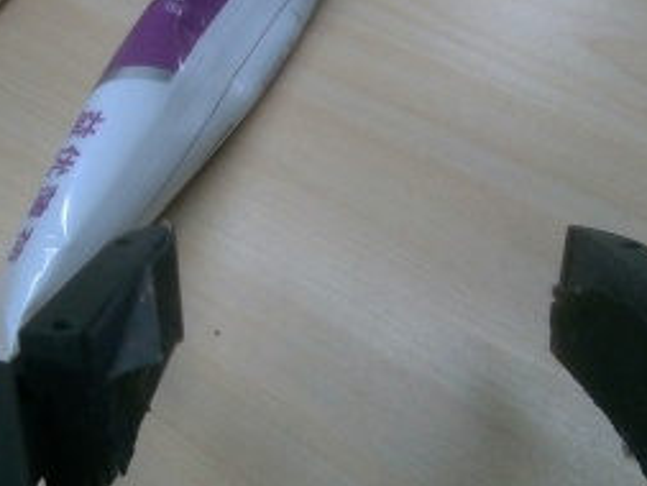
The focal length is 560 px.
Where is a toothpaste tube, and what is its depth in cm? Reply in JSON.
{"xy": [205, 47], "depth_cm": 14.5}
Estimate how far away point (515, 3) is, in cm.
18.0
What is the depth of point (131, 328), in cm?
7.6
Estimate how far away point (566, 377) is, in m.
0.12
